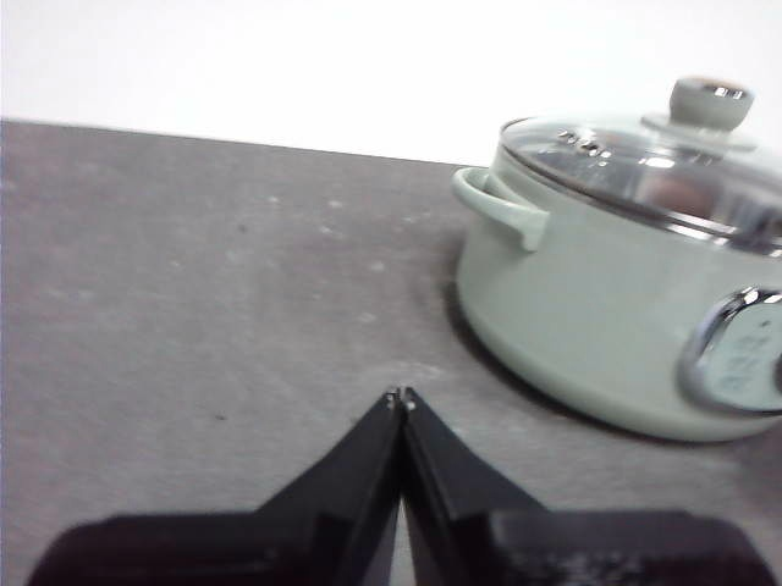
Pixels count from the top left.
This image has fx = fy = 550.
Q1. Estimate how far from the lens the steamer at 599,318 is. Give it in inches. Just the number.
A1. 11.6

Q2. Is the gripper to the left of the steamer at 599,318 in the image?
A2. Yes

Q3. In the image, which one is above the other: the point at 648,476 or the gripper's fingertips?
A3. The gripper's fingertips

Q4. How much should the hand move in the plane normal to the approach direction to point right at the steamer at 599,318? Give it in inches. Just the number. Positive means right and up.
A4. (4.1, -1.7)

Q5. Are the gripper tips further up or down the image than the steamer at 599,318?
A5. Down

